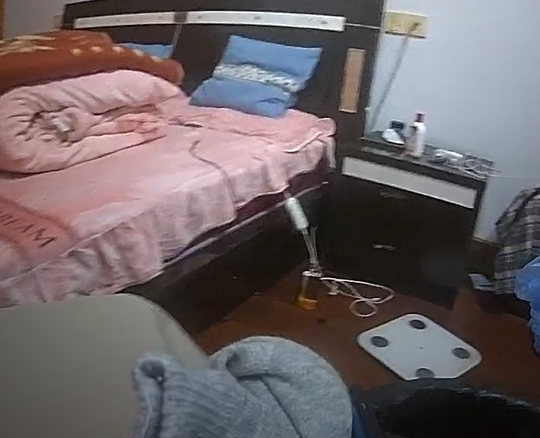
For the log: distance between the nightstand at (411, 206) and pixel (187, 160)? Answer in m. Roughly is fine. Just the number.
0.7
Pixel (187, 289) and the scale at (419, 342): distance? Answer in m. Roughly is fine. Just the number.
0.7
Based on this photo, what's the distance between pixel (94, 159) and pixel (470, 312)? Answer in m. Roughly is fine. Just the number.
1.3
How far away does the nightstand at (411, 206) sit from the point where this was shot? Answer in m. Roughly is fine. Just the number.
1.5
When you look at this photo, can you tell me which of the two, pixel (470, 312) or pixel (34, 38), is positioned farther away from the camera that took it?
pixel (470, 312)
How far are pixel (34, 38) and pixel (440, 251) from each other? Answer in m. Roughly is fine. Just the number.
1.5
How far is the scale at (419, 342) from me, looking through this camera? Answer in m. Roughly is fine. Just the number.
1.3
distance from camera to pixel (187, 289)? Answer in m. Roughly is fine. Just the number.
1.2
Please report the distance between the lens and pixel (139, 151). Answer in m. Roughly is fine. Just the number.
1.3
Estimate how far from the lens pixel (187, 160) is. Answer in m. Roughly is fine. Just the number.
1.3
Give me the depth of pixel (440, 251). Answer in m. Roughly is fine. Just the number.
1.5
